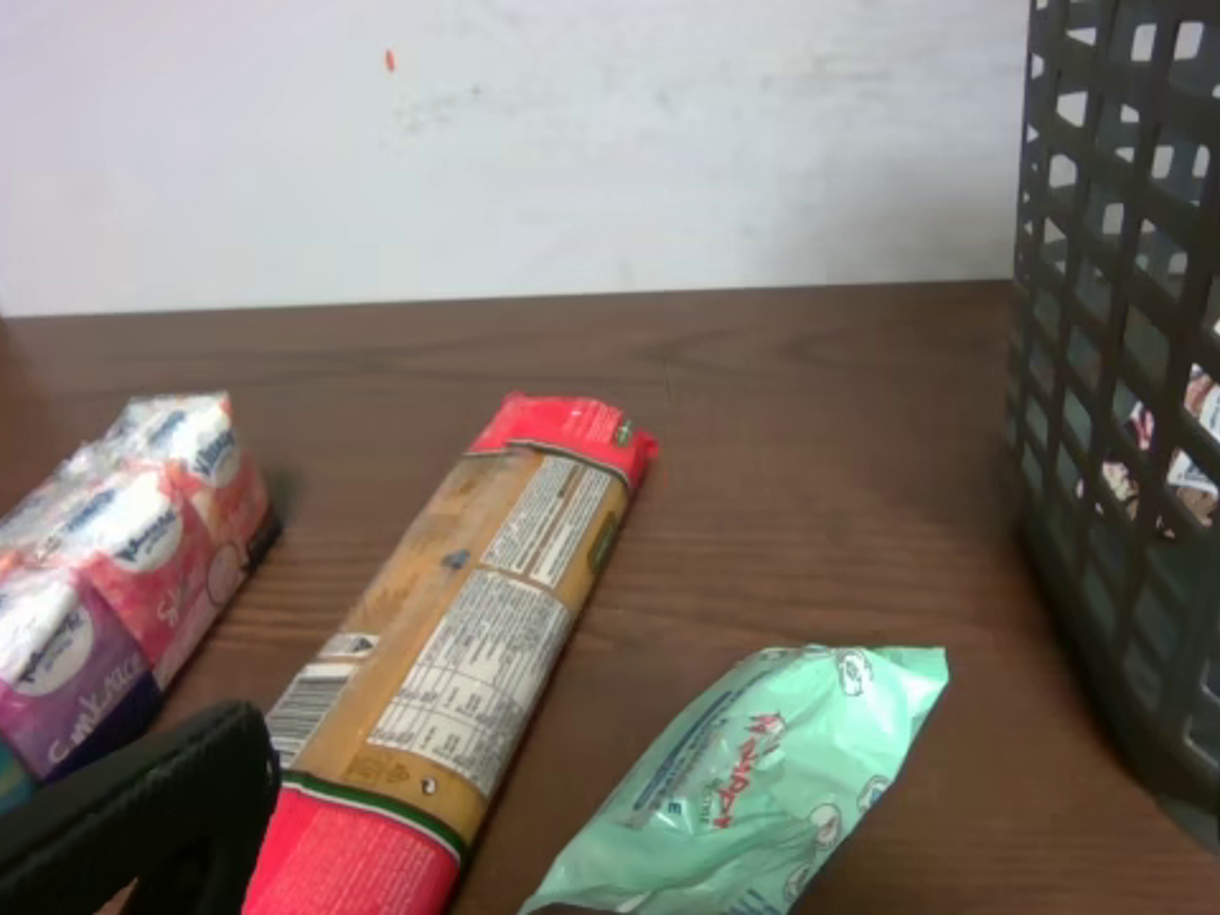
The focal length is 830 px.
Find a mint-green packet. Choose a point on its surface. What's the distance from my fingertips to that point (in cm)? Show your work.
Where the fingertips would meet: pixel (660, 751), depth ≈ 9.5 cm
Mint-green packet: pixel (751, 789), depth ≈ 22.1 cm
Ahead = object depth - fingertip depth = 22.1 - 9.5 = 12.6 cm
Right of the fingertips ≈ 2.3 cm
Down from the fingertips ≈ 5.5 cm
Straight-line distance = √(ahead² + right² + down²) = √(12.6² + 2.3² + 5.5²) = 13.9 cm
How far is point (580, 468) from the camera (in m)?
0.38
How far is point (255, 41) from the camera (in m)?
0.53
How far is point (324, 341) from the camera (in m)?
0.57
